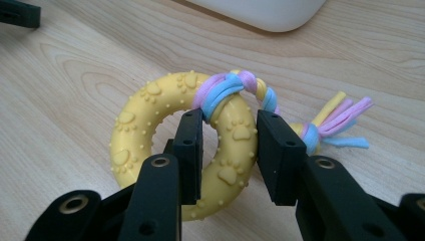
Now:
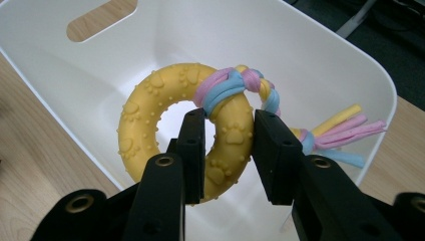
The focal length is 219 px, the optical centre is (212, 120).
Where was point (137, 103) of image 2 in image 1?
moved
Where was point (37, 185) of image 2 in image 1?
[77, 30]
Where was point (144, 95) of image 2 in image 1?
moved
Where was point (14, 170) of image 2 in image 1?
[54, 25]
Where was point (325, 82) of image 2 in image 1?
out of view
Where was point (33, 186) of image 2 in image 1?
[73, 32]
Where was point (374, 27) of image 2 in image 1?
out of view
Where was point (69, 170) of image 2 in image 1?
[106, 15]
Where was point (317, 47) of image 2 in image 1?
out of view
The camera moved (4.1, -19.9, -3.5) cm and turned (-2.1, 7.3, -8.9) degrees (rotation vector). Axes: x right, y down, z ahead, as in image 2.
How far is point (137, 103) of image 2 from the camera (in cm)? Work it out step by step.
In image 1: it moved, so can't triangulate
Estimated depth ≈ 10.5 cm
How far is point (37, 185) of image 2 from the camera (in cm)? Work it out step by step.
In image 1: (77, 30)
Lens distortion: small
Without the rotation = (77, 30) rotated by (2.1, -7.3, 8.9) degrees = (51, -13)
Parallax in y = -13 - 185 = -198 px
Pixels from centre = -13 - 120 = -133 px
Depth = (focal length × move down - pixels from centre × move ahead) / parallax = (219 × (-19.9) - (-133) × (-3.5)) / (-198) = (-4358.1 - 465.5) / (-198) = -4823.6 / (-198) = 24.4 cm
